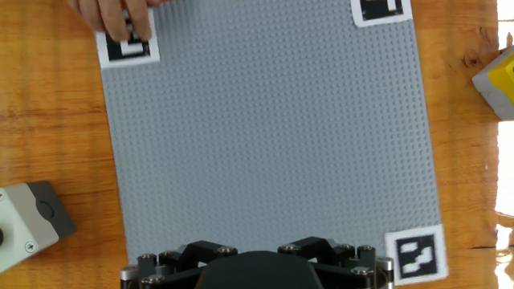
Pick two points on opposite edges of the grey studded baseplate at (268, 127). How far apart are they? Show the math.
Actual size ~ 38.7 cm
Edge pixels: (111, 132), (427, 122)
Size in pixels = sqrt((427 - 111)**2 + (132 - 122)**2) = 316 px
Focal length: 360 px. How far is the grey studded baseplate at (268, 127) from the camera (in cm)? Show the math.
Distance = focal length * actual size / size in pixels = 360 * 38.7 / 316 = 44.1 cm
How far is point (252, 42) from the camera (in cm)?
44.2
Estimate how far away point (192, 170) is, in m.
0.44
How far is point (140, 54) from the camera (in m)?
0.44
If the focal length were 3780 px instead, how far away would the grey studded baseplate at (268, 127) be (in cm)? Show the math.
Distance = focal length * actual size / size in pixels = 3780 * 38.7 / 316 = 462.9 cm
